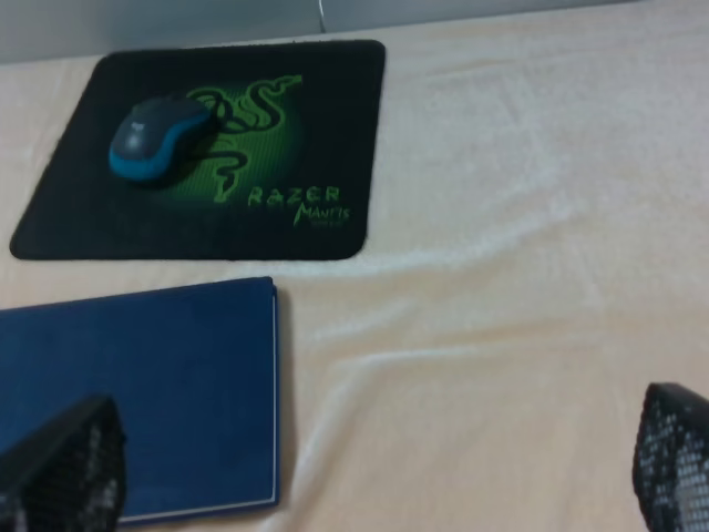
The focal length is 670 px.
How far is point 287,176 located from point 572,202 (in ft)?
0.72

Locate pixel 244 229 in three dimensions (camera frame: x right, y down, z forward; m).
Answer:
(-0.083, -0.031, 0.511)

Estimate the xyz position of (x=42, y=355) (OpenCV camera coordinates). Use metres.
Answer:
(-0.204, 0.056, 0.445)

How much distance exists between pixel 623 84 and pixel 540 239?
183 millimetres

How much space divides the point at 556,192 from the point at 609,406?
0.17 meters

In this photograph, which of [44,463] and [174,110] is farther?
[174,110]

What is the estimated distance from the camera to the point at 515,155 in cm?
52.5

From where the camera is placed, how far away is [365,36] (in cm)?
64.9

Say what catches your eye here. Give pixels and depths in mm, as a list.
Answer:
- mouse (158, 135): 542 mm

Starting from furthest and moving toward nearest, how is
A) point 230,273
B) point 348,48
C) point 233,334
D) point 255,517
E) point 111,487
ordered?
1. point 348,48
2. point 230,273
3. point 233,334
4. point 255,517
5. point 111,487

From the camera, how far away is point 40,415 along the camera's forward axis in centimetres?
41.7

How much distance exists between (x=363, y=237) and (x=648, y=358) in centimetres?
20.6

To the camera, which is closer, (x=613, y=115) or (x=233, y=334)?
(x=233, y=334)

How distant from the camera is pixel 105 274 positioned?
0.50 metres

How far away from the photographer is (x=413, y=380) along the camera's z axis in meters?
0.42

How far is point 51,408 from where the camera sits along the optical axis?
1.376ft

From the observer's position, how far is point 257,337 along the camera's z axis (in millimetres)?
432

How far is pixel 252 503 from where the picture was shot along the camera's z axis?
370mm
